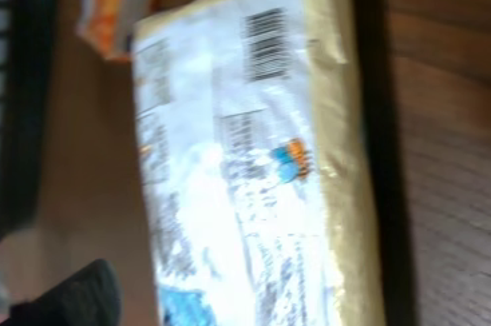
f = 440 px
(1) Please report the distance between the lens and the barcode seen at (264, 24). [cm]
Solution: 15.7 centimetres
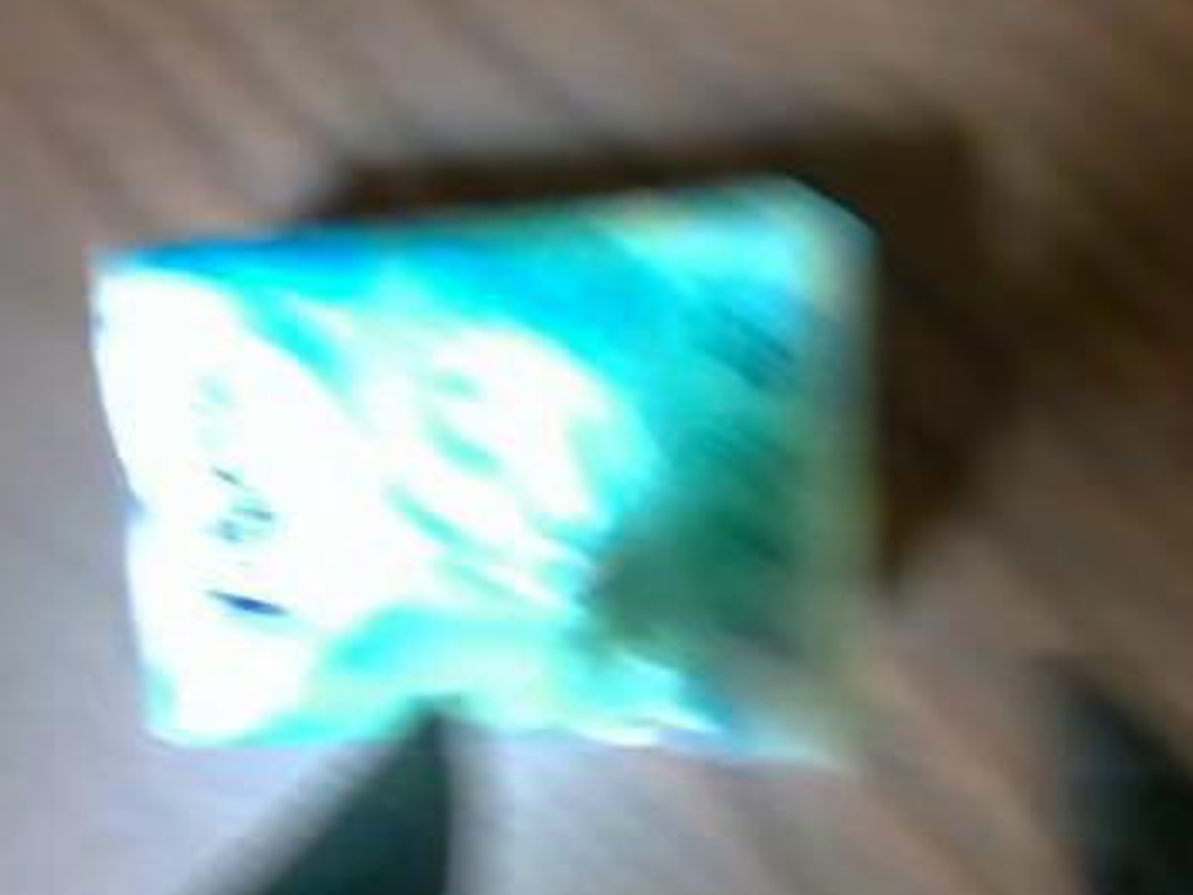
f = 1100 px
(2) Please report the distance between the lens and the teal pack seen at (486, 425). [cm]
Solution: 10.2 centimetres
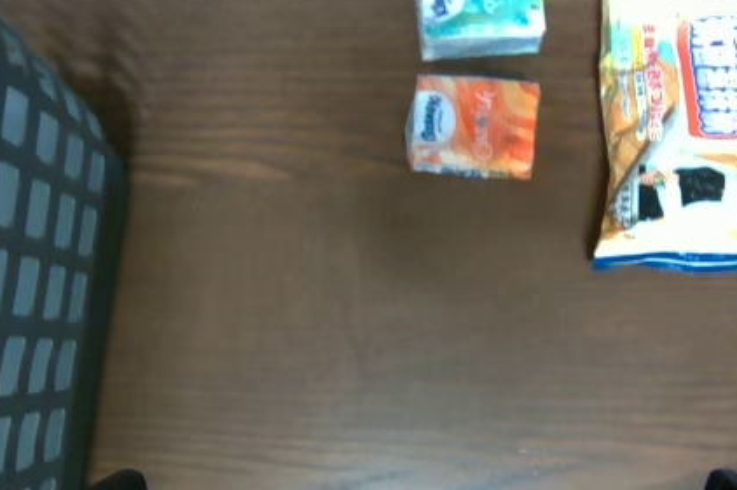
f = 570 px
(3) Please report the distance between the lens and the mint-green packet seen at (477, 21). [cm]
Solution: 33.0 centimetres
